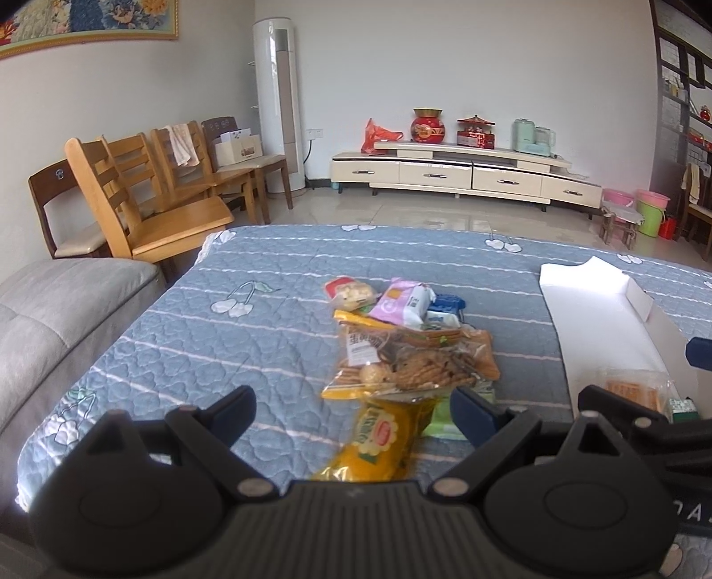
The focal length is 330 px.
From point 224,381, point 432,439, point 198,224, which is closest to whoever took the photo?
point 432,439

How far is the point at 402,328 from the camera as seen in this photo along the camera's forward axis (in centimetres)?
34.5

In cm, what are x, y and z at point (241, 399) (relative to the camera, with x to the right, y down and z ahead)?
(-4.3, 3.3, 11.9)

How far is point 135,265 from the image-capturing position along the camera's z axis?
2.449 feet

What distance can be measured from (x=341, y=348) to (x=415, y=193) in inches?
105.63

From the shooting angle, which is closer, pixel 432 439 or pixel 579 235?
pixel 432 439

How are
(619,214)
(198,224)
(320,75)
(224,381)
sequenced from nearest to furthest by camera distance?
(224,381), (198,224), (619,214), (320,75)

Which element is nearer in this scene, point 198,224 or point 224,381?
point 224,381

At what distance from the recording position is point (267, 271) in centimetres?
52.5

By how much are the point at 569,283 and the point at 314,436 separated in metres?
0.43

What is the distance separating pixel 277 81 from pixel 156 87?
1.08 meters

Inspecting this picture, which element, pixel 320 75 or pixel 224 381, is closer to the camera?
pixel 224 381

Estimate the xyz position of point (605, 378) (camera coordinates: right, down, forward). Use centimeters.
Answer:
(26.6, 7.0, 27.2)

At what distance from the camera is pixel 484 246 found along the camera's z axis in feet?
1.85

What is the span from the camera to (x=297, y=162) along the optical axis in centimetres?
277.0

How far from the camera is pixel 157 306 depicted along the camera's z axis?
454 millimetres

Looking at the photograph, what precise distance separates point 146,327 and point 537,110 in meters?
3.00

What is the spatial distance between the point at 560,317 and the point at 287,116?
2.82 metres

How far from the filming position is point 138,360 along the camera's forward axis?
351 mm

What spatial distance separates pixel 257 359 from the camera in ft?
1.15

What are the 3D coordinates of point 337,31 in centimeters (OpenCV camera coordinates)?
(-14.5, -242.7, 210.6)

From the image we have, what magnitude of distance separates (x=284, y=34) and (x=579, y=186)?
2788 millimetres

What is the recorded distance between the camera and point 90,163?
687mm
